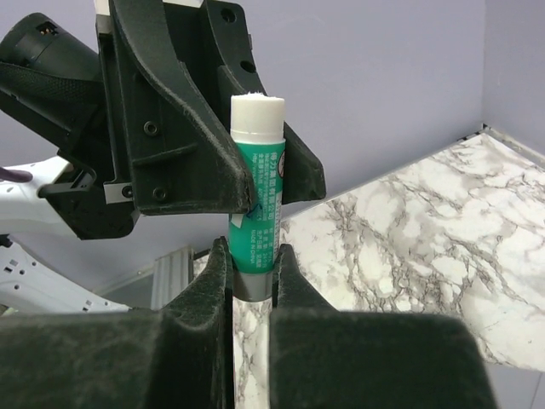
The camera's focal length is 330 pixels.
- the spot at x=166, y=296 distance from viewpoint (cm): 72
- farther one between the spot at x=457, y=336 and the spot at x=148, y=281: spot at x=148, y=281
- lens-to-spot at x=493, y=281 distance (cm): 49
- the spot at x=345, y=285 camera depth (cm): 58
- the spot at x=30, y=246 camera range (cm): 74
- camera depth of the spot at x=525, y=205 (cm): 56
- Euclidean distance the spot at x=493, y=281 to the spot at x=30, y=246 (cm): 91
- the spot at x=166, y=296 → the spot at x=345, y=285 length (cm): 39
